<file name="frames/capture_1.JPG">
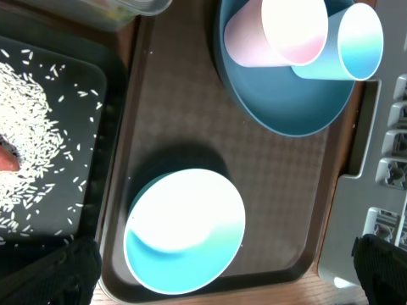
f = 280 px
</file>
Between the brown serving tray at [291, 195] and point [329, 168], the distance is 3.0 in.
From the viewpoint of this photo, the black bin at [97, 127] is 10.0 in away.
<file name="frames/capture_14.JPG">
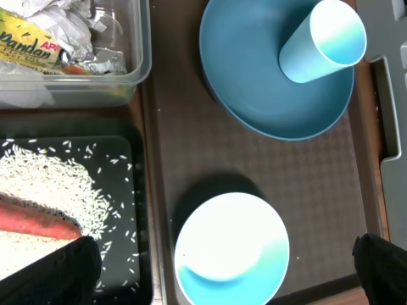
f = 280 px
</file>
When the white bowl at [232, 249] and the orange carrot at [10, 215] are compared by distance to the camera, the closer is the orange carrot.
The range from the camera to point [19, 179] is 10.6 in.
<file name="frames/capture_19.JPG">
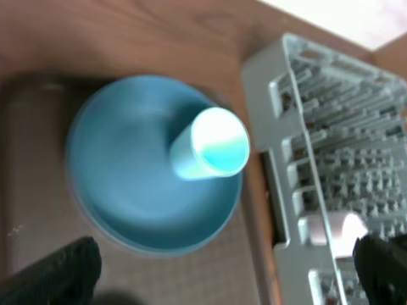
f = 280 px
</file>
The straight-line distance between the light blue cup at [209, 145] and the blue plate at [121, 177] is 4.4 in.
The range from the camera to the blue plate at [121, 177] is 12.7 in.
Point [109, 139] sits 12.7 in from the camera.
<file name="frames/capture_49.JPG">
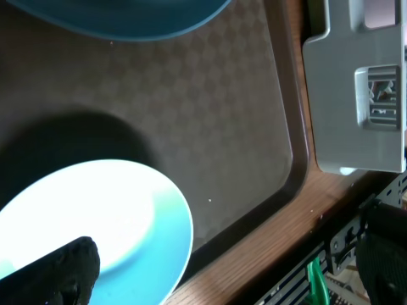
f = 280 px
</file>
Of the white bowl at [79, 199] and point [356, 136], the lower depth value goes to the white bowl at [79, 199].
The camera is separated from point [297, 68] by 10.9 in.
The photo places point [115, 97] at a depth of 7.9 in.
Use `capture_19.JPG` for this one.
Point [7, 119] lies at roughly 11.1 in from the camera.
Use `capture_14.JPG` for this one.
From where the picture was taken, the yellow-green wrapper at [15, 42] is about 10.3 in away.
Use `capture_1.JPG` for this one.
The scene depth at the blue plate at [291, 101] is 13.4 in.
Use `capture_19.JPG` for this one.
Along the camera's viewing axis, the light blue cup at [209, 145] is 14.0 in out.
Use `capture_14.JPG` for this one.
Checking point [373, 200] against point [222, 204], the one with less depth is point [222, 204].
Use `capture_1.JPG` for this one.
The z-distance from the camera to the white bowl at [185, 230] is 11.8 in.
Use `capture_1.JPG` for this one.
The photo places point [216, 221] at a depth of 11.8 in.
